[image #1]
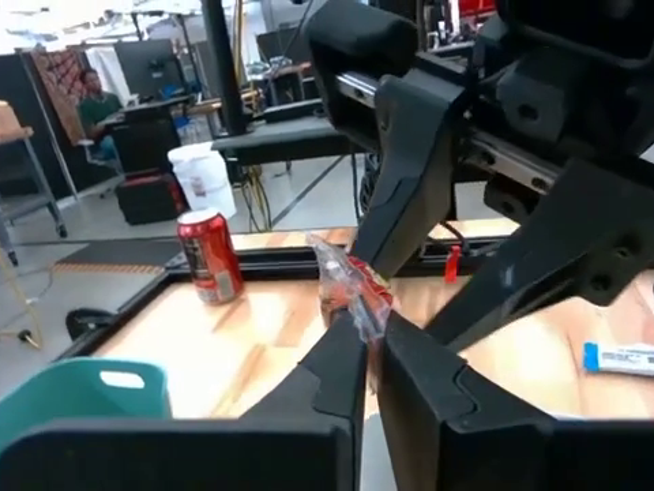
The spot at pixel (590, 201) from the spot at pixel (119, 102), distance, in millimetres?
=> 5058 millimeters
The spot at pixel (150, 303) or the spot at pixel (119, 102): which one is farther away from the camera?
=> the spot at pixel (119, 102)
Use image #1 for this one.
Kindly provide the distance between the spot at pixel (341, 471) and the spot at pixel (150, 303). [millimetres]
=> 664 millimeters
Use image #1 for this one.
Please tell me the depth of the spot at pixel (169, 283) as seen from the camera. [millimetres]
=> 689 millimeters
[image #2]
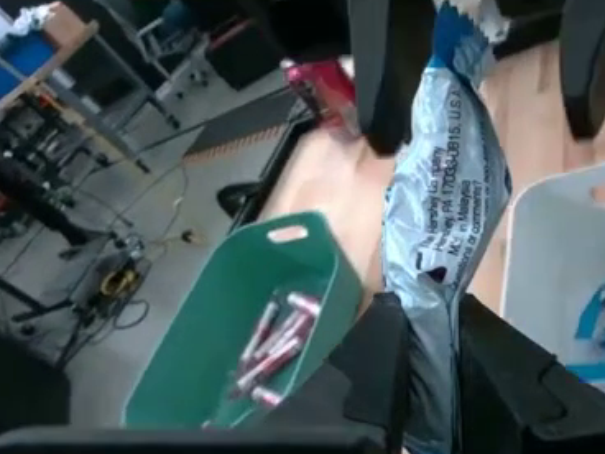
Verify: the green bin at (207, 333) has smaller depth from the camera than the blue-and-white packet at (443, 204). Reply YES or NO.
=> NO
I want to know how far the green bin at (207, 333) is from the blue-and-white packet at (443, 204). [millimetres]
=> 425 millimeters
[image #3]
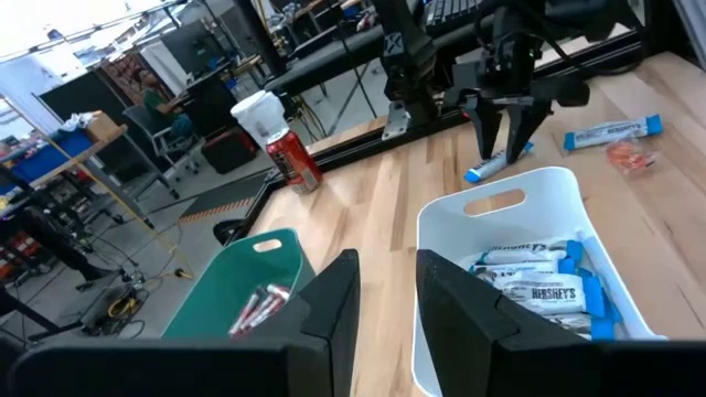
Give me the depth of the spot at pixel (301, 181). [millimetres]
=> 683 millimeters
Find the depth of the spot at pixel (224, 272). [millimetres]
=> 489 millimeters
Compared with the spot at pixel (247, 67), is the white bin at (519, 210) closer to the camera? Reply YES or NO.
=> YES
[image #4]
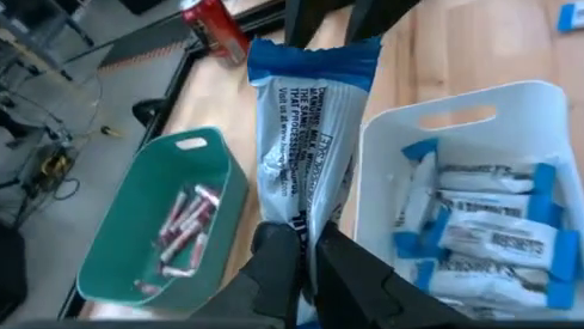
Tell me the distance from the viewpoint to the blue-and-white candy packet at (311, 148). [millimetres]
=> 94 millimeters
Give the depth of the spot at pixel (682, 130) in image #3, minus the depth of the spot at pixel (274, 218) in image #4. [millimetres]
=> 281 millimeters
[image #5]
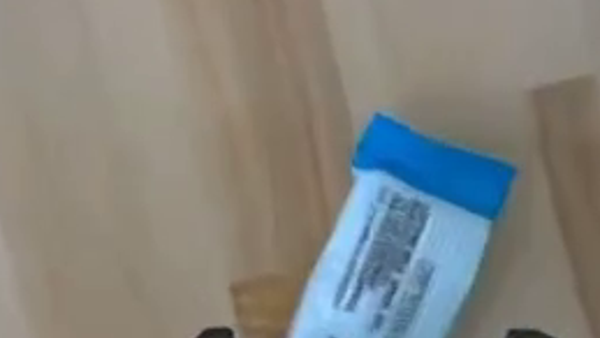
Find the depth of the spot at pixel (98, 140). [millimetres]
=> 158 millimeters
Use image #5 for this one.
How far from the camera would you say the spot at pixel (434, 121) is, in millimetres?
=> 164 millimeters
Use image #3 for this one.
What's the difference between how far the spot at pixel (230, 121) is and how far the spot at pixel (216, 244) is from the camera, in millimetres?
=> 1373 millimeters
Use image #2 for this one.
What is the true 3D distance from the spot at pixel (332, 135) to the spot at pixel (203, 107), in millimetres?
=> 4273 millimeters
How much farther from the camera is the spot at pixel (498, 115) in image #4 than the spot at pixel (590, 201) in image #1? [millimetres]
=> 187 millimeters
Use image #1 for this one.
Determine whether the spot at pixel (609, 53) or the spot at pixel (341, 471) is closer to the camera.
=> the spot at pixel (341, 471)
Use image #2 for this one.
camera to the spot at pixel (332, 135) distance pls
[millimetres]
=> 684 millimeters
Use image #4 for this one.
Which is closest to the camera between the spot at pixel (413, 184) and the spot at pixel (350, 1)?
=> the spot at pixel (413, 184)
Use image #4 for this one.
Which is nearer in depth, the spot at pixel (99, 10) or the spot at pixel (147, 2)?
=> the spot at pixel (147, 2)
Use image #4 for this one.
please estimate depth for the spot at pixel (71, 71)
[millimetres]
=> 4092 millimeters
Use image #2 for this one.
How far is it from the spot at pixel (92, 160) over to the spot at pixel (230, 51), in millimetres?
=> 2020 millimeters
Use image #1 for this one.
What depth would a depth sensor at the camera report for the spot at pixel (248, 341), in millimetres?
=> 512 millimeters
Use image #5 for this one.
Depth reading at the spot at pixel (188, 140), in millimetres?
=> 160 millimeters
